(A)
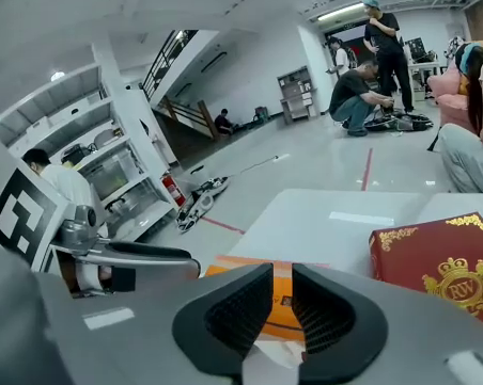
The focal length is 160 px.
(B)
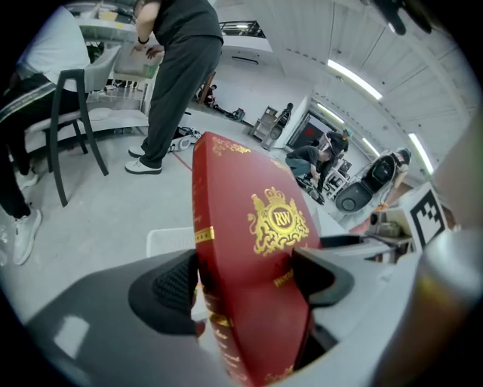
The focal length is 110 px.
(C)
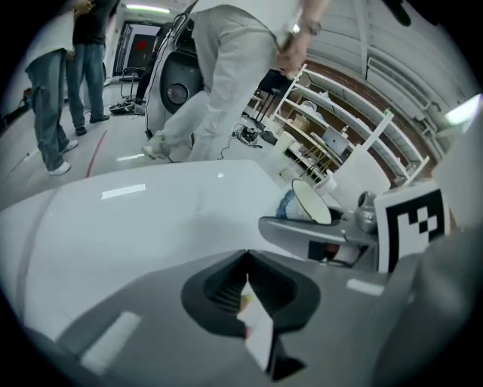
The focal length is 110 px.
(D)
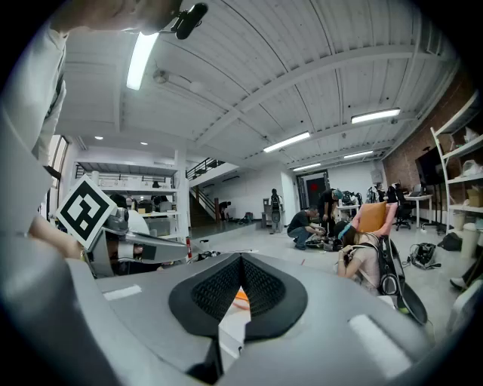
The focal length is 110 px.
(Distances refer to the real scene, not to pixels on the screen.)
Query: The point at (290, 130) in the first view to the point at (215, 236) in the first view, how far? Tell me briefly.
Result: Approximately 273 centimetres.
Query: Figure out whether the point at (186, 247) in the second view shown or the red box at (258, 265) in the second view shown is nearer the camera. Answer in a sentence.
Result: The red box at (258, 265) in the second view shown is closest.
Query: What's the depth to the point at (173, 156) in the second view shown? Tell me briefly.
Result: About 92 centimetres from the camera.
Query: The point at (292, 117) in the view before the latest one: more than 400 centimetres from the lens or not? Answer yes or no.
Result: No.
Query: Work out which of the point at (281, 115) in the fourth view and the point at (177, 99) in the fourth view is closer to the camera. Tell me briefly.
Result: I'd say the point at (177, 99) in the fourth view.
